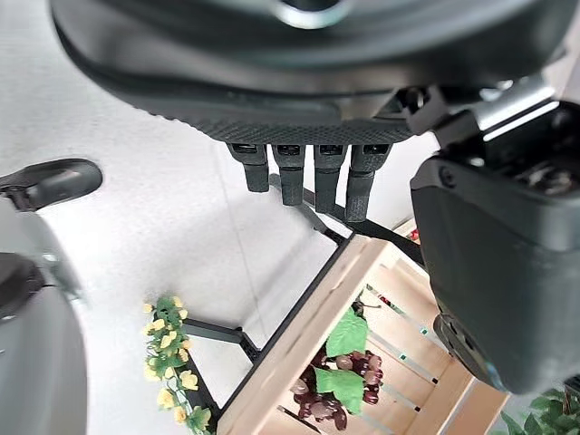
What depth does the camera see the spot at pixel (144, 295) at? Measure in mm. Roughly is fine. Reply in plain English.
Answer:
The z-distance from the camera to the spot at pixel (144, 295) is 610 millimeters.
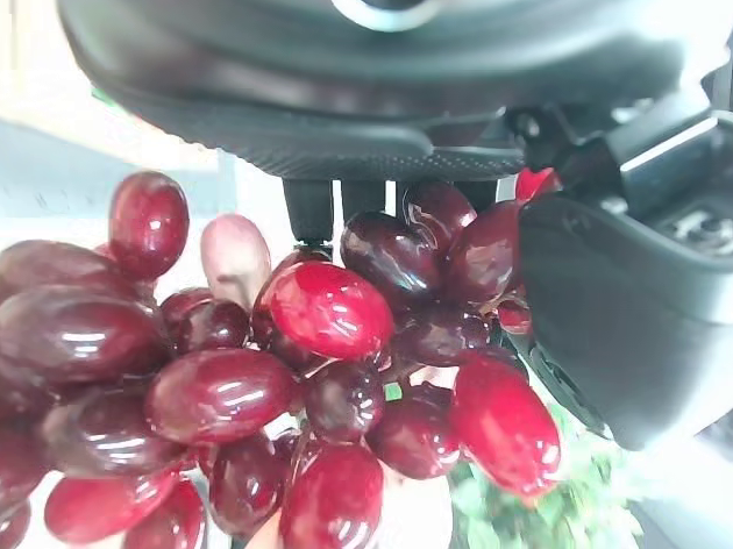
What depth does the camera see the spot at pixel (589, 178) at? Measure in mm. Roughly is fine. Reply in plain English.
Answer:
The z-distance from the camera to the spot at pixel (589, 178) is 60 millimeters.
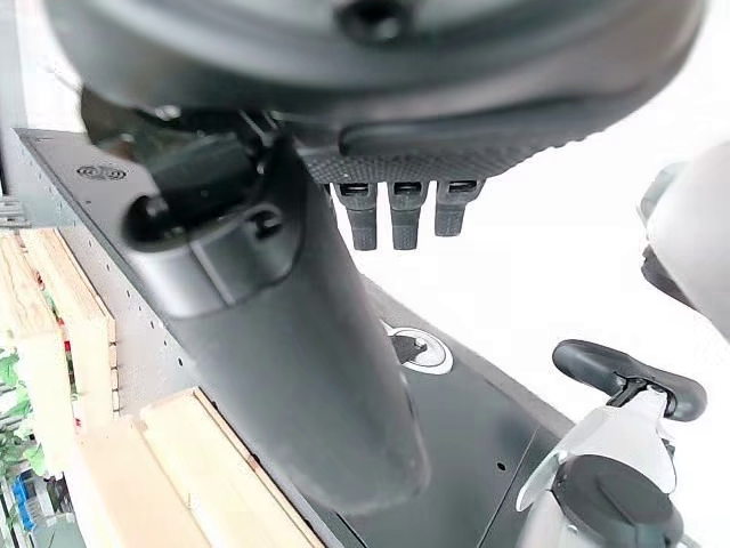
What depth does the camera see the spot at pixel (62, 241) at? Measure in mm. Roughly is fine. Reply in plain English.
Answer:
The z-distance from the camera to the spot at pixel (62, 241) is 784 millimeters.
